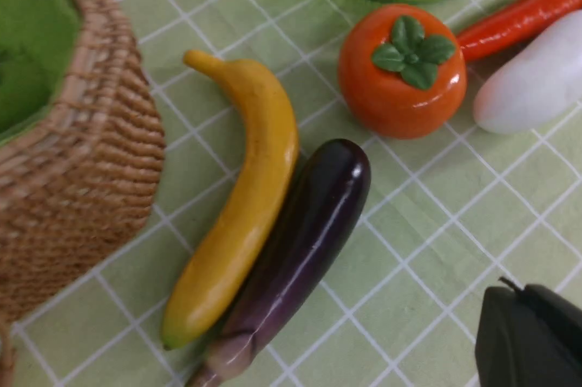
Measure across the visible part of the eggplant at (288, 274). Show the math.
Real size: about 3.6 cm
Opposite edges: (257, 258), (314, 288)
Size in pixels = sqrt((314 - 257)^2 + (288 - 258)^2) = 64 px
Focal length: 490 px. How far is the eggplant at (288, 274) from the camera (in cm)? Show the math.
Distance = focal length * real size / size in pixels = 490 * 3.6 / 64 = 27.6 cm
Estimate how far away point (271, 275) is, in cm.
26.8
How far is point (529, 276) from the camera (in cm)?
32.9
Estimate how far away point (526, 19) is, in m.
0.365
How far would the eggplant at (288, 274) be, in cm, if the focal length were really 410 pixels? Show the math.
Distance = focal length * real size / size in pixels = 410 * 3.6 / 64 = 23.1 cm
